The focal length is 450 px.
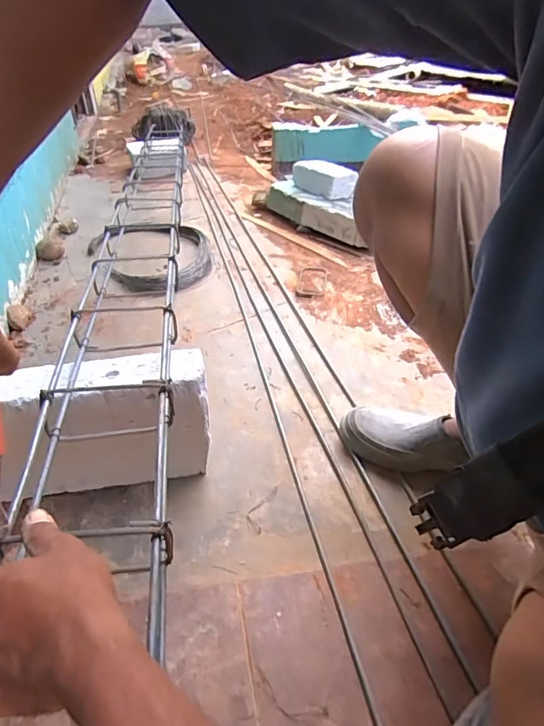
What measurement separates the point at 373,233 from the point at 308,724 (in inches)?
21.23

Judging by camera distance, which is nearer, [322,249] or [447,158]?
[447,158]

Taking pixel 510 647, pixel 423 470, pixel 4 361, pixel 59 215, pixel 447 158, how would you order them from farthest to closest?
1. pixel 59 215
2. pixel 423 470
3. pixel 447 158
4. pixel 4 361
5. pixel 510 647

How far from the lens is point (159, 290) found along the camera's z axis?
1117 millimetres

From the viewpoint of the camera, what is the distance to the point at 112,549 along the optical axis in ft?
1.993

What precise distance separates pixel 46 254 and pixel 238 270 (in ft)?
1.817

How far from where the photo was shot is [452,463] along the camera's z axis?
71.9cm

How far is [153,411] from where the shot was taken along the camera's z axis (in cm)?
61.0

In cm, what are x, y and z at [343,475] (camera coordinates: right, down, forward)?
(10.7, 17.8, 73.5)

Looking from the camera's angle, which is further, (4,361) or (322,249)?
(322,249)

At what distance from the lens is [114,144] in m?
2.194

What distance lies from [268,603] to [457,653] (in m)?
0.218

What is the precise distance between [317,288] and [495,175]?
0.687m

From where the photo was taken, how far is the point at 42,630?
0.794ft

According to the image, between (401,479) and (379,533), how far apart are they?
10.3 centimetres

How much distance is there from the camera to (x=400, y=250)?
0.516m

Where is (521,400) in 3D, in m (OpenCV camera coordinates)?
(0.142, 0.021, 0.282)

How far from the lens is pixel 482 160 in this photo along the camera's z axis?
49.0 centimetres

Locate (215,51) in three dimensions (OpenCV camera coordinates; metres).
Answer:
(-0.039, -0.200, 0.285)

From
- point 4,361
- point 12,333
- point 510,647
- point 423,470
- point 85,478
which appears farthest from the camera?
point 12,333

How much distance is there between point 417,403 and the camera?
87.1cm

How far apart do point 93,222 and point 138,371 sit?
1.023 metres

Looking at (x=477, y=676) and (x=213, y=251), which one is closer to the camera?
(x=477, y=676)
